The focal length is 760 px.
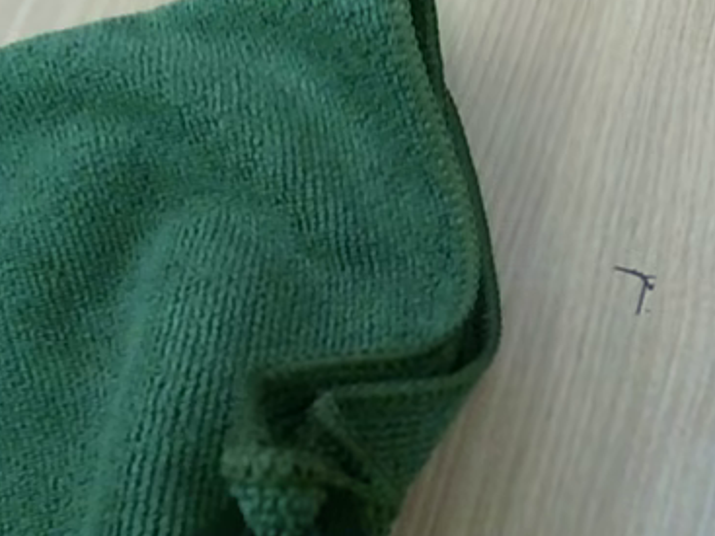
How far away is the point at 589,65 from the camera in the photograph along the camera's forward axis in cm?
19.3

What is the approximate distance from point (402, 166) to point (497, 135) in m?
0.036

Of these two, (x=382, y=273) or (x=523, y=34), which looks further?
(x=523, y=34)

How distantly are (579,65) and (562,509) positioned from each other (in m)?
0.110

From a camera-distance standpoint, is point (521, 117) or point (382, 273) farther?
point (521, 117)

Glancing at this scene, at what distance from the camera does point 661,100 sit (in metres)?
0.187

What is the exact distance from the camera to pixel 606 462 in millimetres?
165

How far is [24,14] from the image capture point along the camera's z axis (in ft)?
0.750

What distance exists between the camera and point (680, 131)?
0.184 meters

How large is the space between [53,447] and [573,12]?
6.56 inches

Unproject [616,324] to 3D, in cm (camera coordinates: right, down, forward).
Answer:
(6.0, 1.3, 17.3)

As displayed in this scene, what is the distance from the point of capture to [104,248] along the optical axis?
0.585 ft

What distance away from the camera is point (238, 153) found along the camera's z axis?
172 mm

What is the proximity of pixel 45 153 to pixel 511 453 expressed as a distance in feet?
0.436

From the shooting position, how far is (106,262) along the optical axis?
0.178 m

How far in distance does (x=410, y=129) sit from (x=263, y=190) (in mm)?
35

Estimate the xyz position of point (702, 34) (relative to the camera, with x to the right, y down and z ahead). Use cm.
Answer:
(8.7, -5.9, 19.0)

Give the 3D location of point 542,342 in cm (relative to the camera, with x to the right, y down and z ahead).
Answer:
(4.3, 1.7, 17.5)

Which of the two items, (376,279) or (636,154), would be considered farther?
(636,154)

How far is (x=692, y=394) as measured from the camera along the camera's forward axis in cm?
16.6
